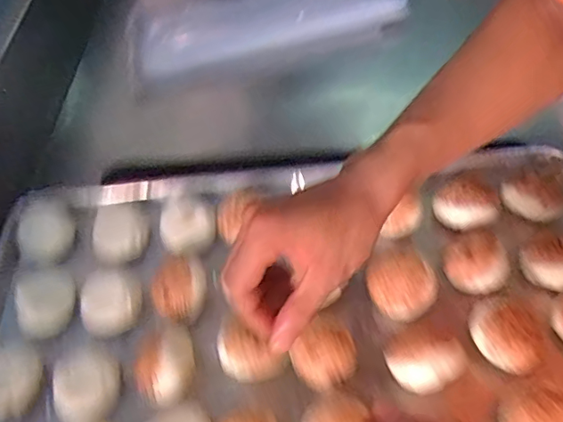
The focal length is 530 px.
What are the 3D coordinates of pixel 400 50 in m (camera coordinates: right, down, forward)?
(0.188, -0.255, 0.826)

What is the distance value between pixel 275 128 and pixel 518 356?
0.534m

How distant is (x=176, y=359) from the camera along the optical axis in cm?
44.7

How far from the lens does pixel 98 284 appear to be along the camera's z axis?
51.8 cm

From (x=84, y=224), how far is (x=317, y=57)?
42.6 cm

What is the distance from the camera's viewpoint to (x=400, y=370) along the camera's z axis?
419mm

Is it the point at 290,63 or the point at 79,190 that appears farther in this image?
the point at 290,63

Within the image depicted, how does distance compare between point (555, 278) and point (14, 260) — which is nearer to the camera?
point (555, 278)

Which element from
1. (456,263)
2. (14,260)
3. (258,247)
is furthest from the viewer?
(14,260)

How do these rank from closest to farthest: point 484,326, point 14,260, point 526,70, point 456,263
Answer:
point 526,70 → point 484,326 → point 456,263 → point 14,260

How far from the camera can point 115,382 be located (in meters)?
0.456

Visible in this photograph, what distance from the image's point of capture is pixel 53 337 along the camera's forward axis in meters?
0.482

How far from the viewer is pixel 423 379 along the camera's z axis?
1.356 ft

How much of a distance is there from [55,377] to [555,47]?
477 mm

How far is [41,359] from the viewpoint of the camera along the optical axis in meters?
0.464

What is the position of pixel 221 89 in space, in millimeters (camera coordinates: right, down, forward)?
(-87, -176, 767)

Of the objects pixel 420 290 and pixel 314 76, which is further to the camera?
pixel 314 76

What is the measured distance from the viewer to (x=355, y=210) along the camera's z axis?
1.089 feet

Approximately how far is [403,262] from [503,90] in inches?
6.63

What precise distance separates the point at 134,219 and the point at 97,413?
0.664 ft

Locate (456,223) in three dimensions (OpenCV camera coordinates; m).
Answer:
(0.173, 0.013, 0.515)

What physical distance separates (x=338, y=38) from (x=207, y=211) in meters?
0.384

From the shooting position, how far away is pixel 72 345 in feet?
1.563
